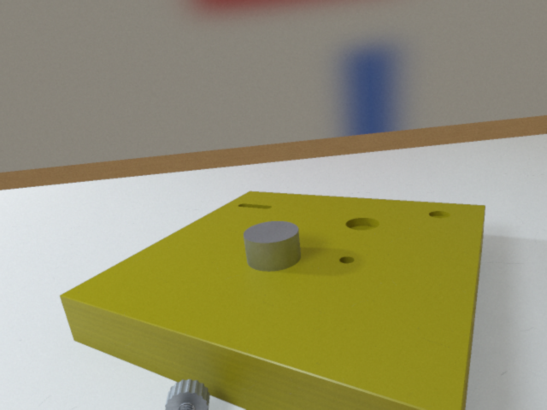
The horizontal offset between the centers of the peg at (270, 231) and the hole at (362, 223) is 3.1 in.
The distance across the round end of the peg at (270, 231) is 1.4 in.
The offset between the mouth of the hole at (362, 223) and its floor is 0.3 in.
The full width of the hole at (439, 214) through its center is 0.6 in.
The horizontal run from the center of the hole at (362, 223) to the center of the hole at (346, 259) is 2.4 in.
